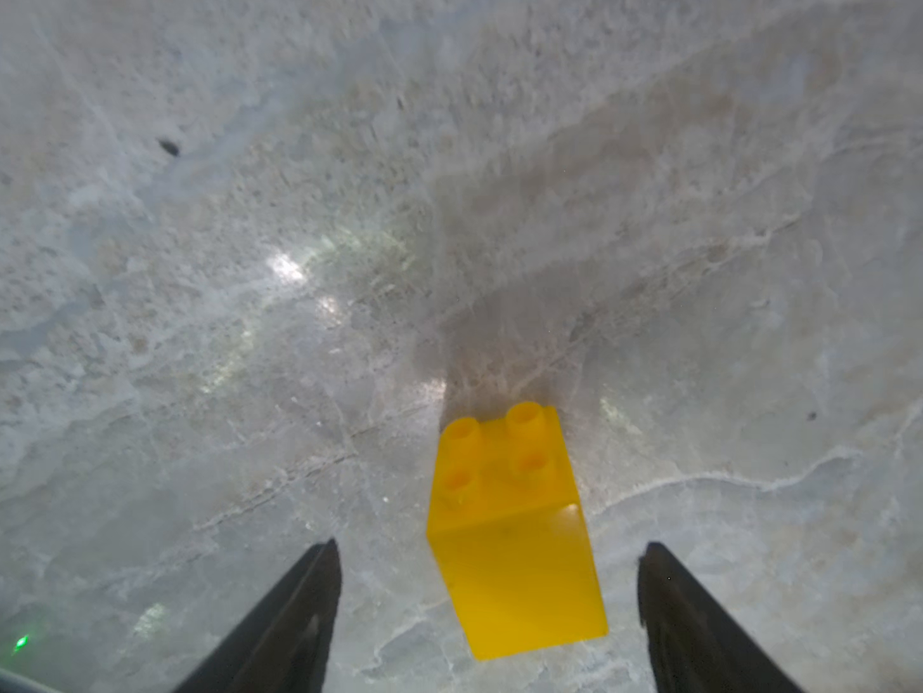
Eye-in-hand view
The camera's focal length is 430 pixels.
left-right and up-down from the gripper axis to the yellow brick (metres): 0.005 right; 0.013 up
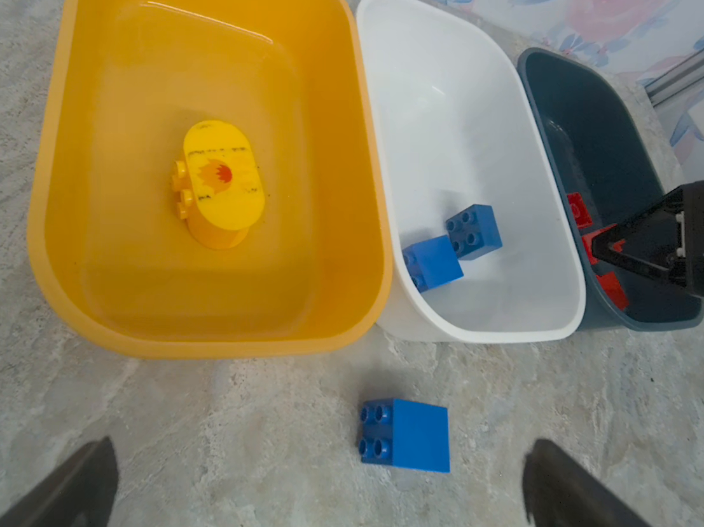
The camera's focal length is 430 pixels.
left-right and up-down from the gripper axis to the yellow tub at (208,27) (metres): 0.076 left; 0.065 up
